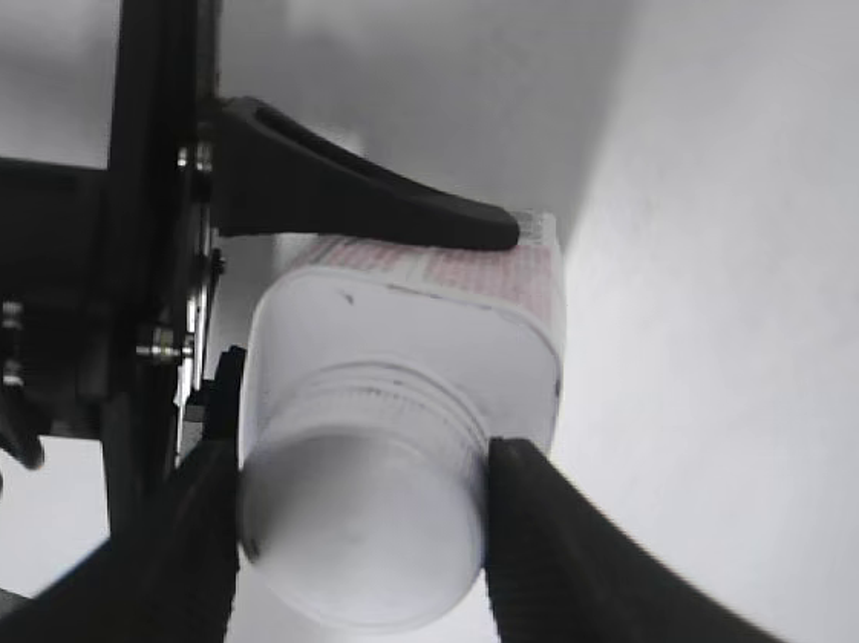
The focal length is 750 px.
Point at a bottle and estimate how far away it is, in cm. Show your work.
Pixel: (397, 355)
Opposite edges: (241, 417), (553, 424)
Span in pixels = √((553 - 241)² + (424 - 417)²) = 312 px
Actual span ≈ 5.8 cm
Depth = focal length · actual span / span in pixels = 750 · 5.8 / 312 = 13.9 cm
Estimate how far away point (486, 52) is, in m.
0.184
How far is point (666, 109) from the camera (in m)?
0.179
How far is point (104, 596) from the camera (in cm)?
7.7
